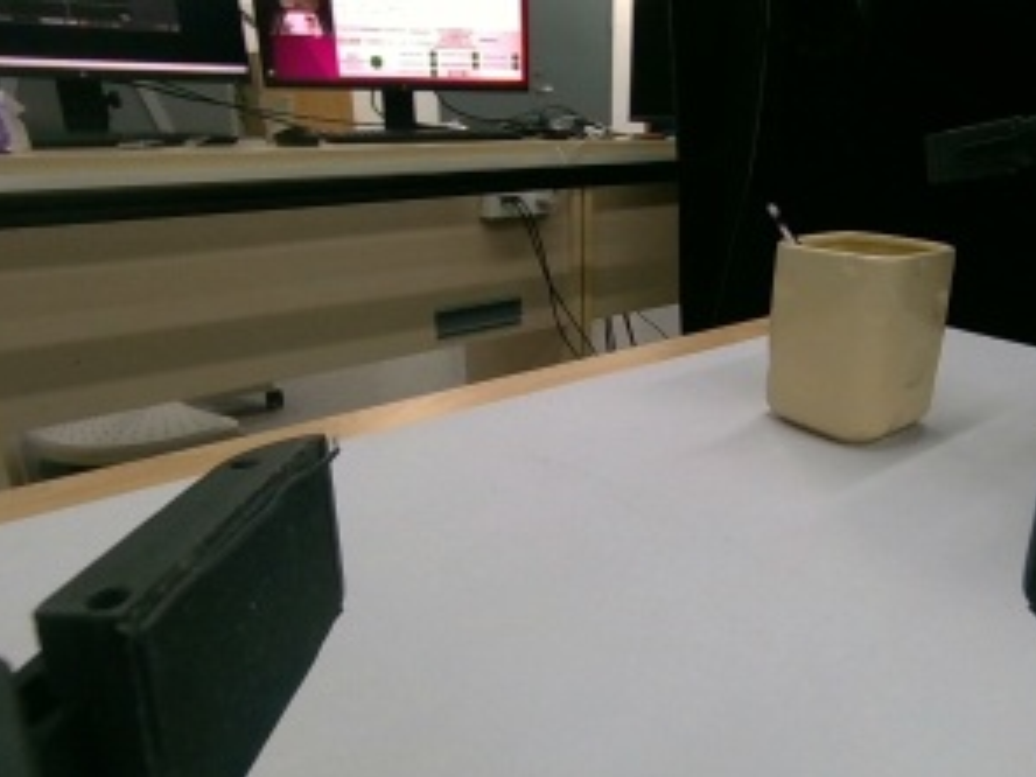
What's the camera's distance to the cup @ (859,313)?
41.1 centimeters

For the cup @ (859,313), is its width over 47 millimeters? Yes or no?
Yes

